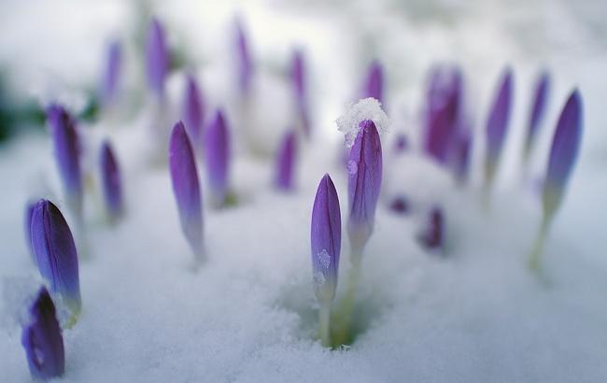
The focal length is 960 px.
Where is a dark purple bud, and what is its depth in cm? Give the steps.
Position in the image: (186, 187)
Edges: (176, 123), (197, 256)
Span in the image = sqrt((197 - 176)**2 + (256 - 123)**2) = 135 px
Real span ~ 3.4 cm
Depth = focal length * real span / span in the image = 960 * 3.4 / 135 = 24.2 cm
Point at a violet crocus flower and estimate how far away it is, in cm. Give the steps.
Position in the image: (364, 185)
Edges: (355, 263), (368, 120)
Span in the image = sqrt((368 - 355)**2 + (263 - 120)**2) = 144 px
Real span ~ 3.3 cm
Depth = focal length * real span / span in the image = 960 * 3.3 / 144 = 22.0 cm
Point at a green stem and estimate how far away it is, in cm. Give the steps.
Position in the image: (325, 324)
Edges: (324, 304), (325, 347)
Span in the image = sqrt((325 - 324)**2 + (347 - 304)**2) = 43 px
Real span ~ 1.0 cm
Depth = focal length * real span / span in the image = 960 * 1.0 / 43 = 22.3 cm
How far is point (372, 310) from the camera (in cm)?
25.0
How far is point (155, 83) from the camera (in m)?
0.307
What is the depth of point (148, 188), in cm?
29.9
